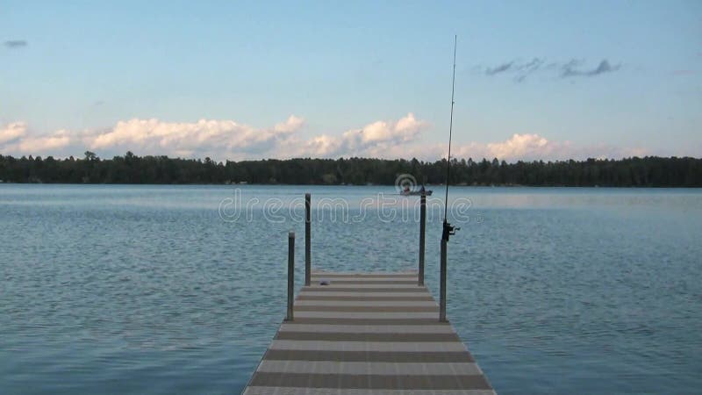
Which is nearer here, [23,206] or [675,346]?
[675,346]

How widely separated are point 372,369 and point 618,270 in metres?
17.0

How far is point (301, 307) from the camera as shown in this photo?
13.8m

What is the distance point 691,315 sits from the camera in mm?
16391

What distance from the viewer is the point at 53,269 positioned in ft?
76.4

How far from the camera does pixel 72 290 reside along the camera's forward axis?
61.6ft

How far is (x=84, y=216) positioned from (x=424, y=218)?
4600 cm

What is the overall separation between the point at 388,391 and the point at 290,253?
16.1 feet

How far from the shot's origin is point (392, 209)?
79.6m

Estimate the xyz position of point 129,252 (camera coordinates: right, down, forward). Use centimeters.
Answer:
(-805, 199, 2923)

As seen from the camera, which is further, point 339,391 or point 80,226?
point 80,226

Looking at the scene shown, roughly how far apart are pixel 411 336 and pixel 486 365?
4.01 ft

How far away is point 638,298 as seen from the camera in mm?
18766

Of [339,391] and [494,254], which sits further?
[494,254]

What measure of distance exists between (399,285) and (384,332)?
5473 millimetres

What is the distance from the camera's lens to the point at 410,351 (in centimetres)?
1035

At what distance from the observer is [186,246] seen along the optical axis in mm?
32188

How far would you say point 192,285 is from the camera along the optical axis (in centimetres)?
1981

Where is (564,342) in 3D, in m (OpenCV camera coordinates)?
(3.55, 2.41, 13.38)

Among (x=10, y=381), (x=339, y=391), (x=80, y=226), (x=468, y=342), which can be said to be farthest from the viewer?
(x=80, y=226)

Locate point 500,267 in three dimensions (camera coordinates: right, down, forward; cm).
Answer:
(466, 217, 2506)

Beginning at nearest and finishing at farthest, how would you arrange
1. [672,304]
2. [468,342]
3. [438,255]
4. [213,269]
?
1. [468,342]
2. [672,304]
3. [213,269]
4. [438,255]

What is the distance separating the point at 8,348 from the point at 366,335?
18.2 feet
